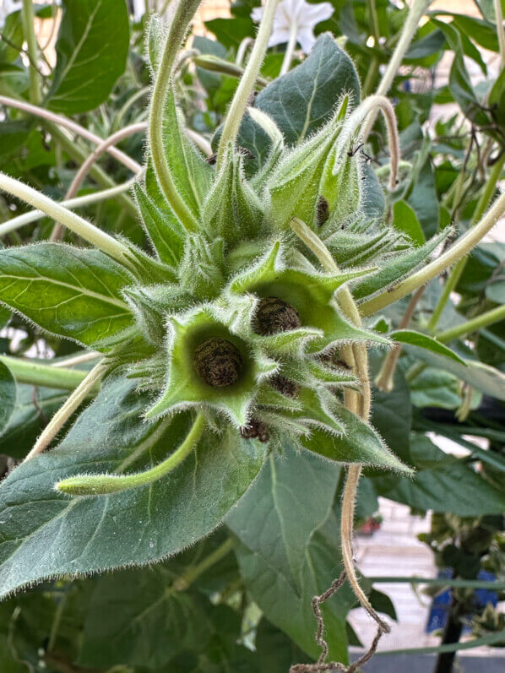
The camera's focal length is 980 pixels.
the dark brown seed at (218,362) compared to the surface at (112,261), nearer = dark brown seed at (218,362)
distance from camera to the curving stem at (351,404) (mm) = 128
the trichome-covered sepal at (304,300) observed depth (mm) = 111
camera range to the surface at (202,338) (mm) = 109
